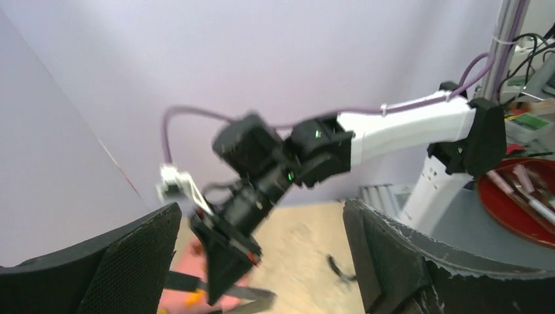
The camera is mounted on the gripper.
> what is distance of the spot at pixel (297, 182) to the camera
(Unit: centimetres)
Along the camera's viewing axis, the spot at pixel (297, 182) is 36.8 centimetres out.
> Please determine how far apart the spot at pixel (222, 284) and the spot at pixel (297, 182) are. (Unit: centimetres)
The distance from the spot at pixel (222, 284) to the spot at pixel (297, 182) is 16.8 centimetres.
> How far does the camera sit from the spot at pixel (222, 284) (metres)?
Looking through the camera, the spot at pixel (222, 284) is about 0.370 metres away.
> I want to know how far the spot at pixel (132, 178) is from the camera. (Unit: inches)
From the viewpoint of this photo, the spot at pixel (132, 178) is 35.7 inches away.
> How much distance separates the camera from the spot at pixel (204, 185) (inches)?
The distance between the lens and the spot at pixel (204, 185) is 35.6 inches.
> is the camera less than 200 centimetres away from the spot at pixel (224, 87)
yes
